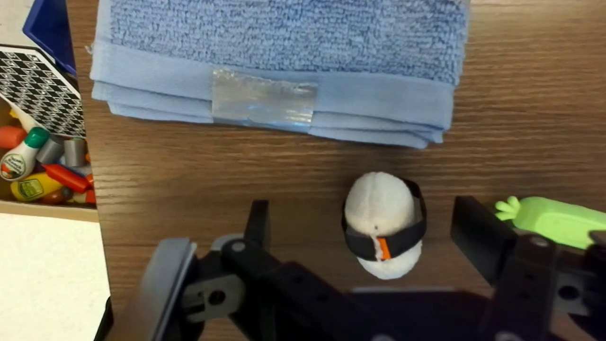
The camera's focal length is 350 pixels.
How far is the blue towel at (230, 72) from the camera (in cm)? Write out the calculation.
True size ≈ 16.1 cm
Endpoints: (91, 72), (460, 72)
Size in pixels = 460 − 91 = 369 px
Depth = focal length × true size ÷ size in pixels = 350 × 16.1 ÷ 369 = 15.3 cm
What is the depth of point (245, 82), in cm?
15.5
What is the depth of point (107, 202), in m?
0.198
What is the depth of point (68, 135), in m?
0.800
